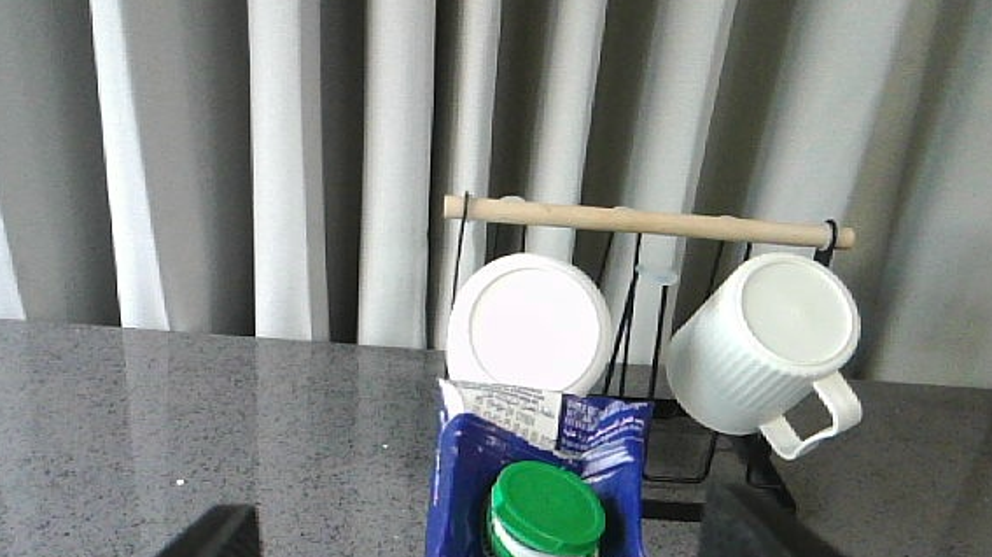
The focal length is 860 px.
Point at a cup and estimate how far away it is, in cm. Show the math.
Location: (770, 338)
Opposite edges: (710, 296), (849, 426)
Apparent span = √((849 - 710)² + (426 - 296)²) = 190 px
Physical span ≈ 9.9 cm
Depth = focal length × physical span / apparent span = 860 × 9.9 / 190 = 44.8 cm
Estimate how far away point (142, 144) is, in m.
0.62
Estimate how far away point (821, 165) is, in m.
0.63
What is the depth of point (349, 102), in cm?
64.5
